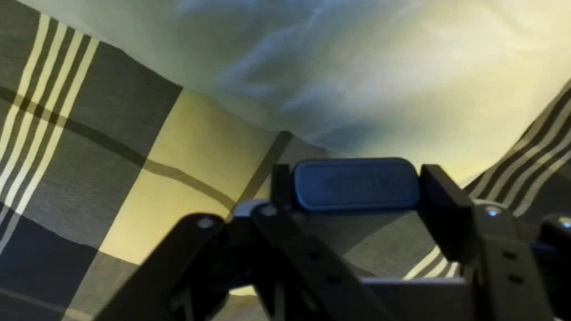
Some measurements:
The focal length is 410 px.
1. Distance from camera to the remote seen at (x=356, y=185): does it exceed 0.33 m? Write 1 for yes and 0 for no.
0
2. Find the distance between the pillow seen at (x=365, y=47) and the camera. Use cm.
19.1 cm
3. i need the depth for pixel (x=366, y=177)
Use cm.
15.1 cm
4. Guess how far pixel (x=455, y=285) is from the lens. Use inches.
3.8 in
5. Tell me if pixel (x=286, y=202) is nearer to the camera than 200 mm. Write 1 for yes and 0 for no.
1
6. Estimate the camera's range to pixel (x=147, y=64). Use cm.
22.0 cm
